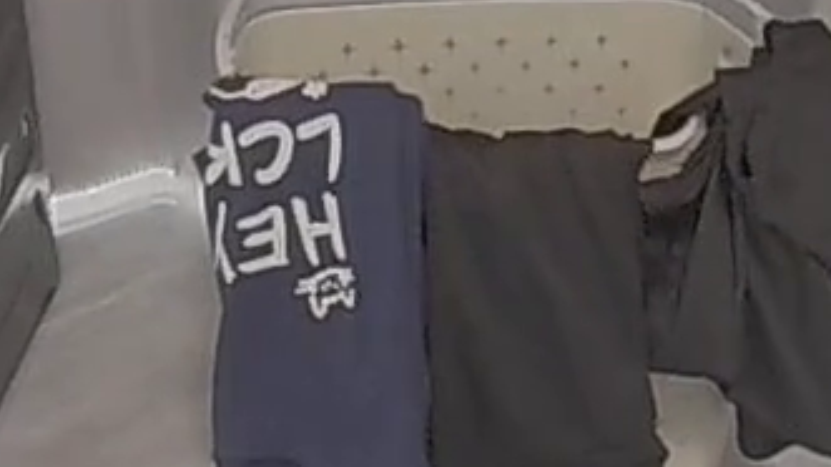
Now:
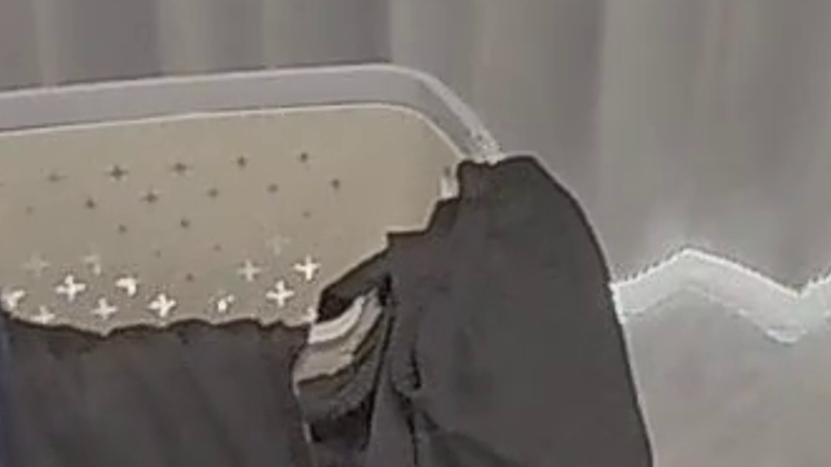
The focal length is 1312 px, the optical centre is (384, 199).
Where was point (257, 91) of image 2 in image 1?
out of view
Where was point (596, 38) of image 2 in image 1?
out of view
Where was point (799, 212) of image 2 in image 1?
out of view
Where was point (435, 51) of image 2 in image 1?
out of view
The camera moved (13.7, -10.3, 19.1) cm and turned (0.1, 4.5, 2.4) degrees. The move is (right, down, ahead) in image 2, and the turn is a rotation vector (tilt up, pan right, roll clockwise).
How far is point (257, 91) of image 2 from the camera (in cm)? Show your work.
Same point in image 1: out of view, so can't triangulate
Depth ≈ 83.6 cm
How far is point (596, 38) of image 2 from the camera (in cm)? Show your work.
Same point in image 1: out of view, so can't triangulate
Depth ≈ 113.0 cm
